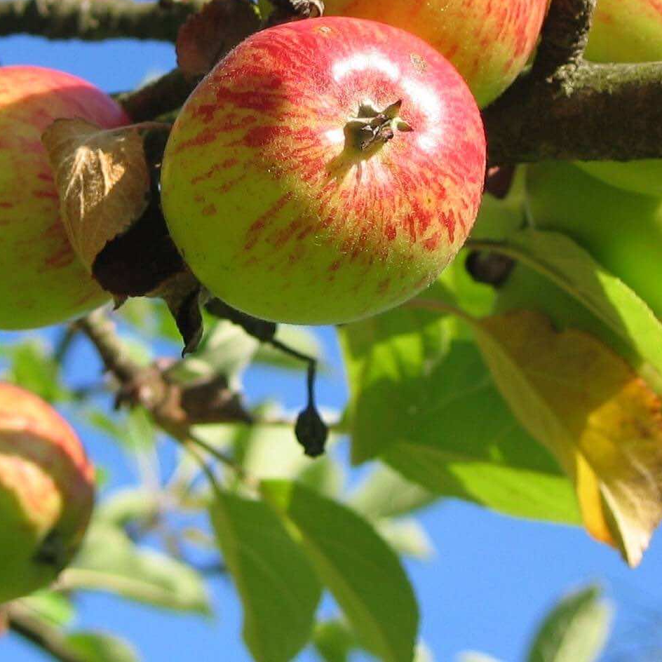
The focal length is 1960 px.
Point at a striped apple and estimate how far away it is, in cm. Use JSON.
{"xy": [323, 171], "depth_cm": 34.6}
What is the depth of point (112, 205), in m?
0.370
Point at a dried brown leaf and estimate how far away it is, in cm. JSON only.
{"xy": [97, 181], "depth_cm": 37.5}
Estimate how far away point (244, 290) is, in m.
0.357
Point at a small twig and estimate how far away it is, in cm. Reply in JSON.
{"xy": [566, 24], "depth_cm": 40.5}
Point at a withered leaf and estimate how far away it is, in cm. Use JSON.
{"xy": [588, 423], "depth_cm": 47.7}
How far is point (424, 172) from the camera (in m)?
0.352
